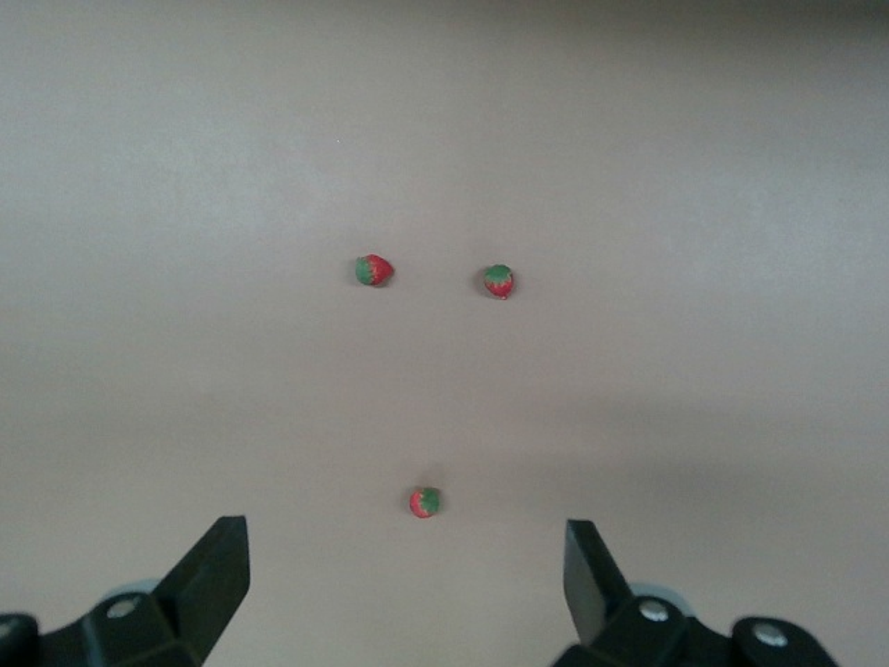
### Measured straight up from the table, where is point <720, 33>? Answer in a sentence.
Its height is 0 mm.

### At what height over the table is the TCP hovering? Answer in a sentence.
The tips are 422 mm up.

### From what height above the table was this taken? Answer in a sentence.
It's 577 mm up.

